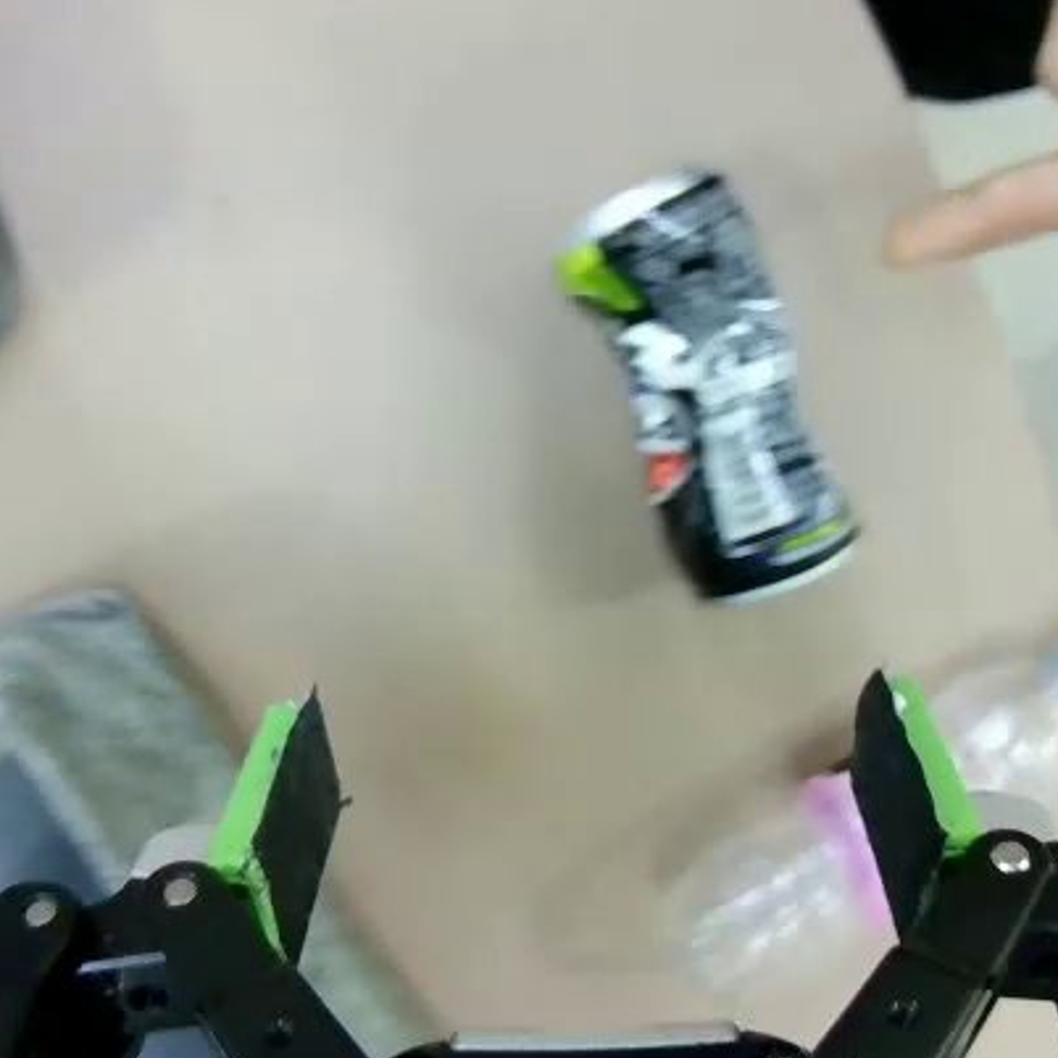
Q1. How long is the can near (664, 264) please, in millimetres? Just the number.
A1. 108

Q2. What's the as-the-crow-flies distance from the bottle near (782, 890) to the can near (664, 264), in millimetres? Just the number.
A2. 185

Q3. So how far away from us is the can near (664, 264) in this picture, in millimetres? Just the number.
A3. 232

